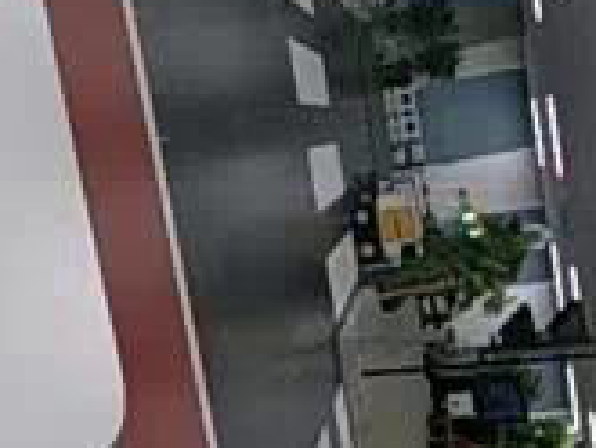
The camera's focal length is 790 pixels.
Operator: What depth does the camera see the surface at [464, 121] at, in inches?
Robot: 598.2
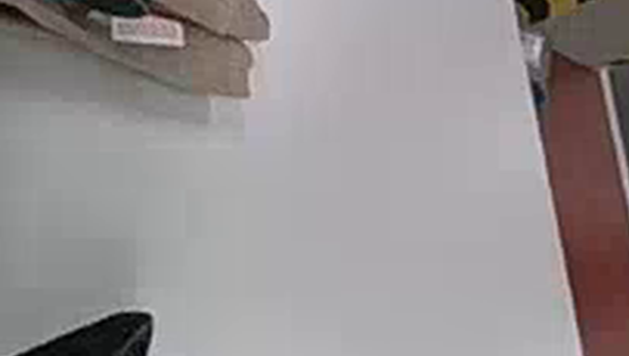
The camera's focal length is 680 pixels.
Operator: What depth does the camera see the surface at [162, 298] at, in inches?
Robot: 10.6
